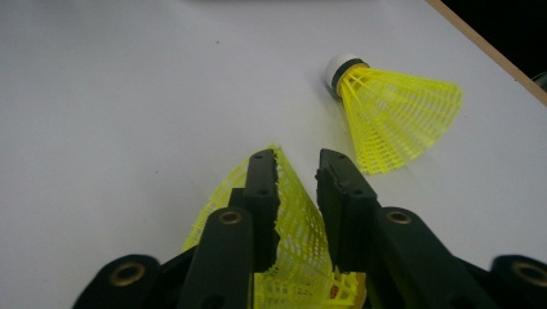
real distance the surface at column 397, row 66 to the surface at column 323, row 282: 22 cm
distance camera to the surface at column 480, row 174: 20 cm
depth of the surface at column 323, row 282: 9 cm
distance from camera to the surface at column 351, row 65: 18 cm
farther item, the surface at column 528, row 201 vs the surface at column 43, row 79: the surface at column 528, row 201
